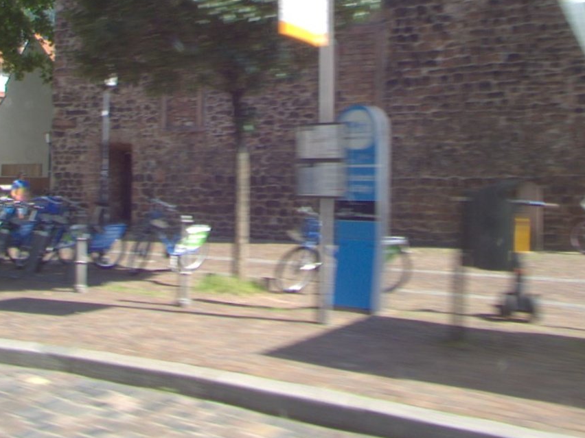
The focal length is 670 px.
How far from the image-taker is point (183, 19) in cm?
739

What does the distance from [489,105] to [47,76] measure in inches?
1394

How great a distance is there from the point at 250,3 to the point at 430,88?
9132 millimetres

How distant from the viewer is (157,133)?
1842cm

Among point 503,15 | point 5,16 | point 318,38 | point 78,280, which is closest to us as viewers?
point 318,38

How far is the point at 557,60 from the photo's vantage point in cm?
1454

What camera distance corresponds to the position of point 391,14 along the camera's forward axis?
15834mm

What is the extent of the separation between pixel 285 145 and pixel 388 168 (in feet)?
33.1

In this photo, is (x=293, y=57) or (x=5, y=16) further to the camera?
(x=5, y=16)

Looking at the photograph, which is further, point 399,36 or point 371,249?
point 399,36

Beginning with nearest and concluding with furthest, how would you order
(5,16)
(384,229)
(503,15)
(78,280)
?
1. (384,229)
2. (78,280)
3. (503,15)
4. (5,16)

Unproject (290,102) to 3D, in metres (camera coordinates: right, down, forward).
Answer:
(-0.08, -2.85, 16.93)

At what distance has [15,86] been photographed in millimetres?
52798

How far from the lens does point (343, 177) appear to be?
20.0 feet

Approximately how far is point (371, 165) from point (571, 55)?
952 cm

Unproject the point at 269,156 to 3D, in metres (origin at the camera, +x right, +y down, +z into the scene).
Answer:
(-0.61, -1.55, 17.16)

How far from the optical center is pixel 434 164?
15601mm

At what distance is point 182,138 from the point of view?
59.6ft

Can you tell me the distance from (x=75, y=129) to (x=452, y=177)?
1096cm

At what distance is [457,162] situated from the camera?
50.5 ft

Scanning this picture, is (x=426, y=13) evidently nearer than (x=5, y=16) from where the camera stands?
Yes

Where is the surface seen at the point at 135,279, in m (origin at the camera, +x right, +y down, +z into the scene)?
(-2.17, 0.79, 9.30)

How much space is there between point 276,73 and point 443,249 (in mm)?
8389
